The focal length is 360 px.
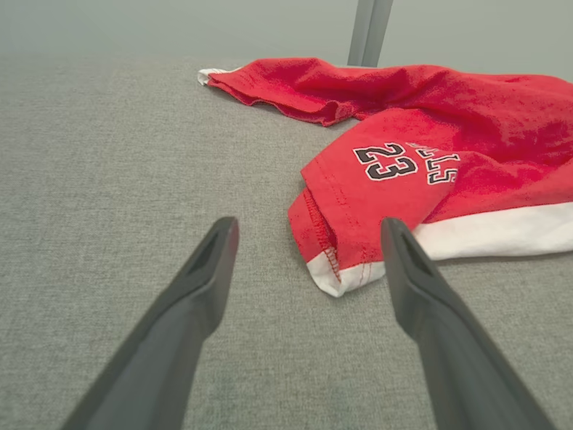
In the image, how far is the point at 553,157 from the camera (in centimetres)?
24.6

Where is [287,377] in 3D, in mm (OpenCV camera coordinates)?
(1, 66, 146)

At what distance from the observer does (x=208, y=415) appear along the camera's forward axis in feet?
0.441

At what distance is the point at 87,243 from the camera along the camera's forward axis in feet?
0.588

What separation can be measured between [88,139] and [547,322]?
29.1 centimetres

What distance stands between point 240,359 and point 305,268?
0.055m

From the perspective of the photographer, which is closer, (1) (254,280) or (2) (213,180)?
(1) (254,280)

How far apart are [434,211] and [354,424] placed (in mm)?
124

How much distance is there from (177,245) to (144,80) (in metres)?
0.200

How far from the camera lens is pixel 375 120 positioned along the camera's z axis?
0.252 m

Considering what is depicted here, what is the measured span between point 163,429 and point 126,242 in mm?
134

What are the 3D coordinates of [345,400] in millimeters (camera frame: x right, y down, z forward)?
(24, 74, 142)

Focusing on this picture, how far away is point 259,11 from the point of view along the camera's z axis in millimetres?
639

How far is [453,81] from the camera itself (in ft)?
0.815

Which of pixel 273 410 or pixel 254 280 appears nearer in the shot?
pixel 273 410

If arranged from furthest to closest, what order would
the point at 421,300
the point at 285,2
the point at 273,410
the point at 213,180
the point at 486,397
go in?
the point at 285,2
the point at 213,180
the point at 273,410
the point at 421,300
the point at 486,397

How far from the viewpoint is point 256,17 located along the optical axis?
0.645 m

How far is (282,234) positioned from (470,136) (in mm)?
161

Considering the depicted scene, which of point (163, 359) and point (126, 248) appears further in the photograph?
point (126, 248)

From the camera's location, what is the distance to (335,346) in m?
0.155

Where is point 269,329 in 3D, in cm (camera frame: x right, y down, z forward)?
(-0.7, 5.1, 15.9)

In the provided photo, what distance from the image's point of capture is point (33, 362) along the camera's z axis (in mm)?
140

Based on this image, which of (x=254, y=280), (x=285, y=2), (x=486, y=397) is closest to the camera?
(x=486, y=397)
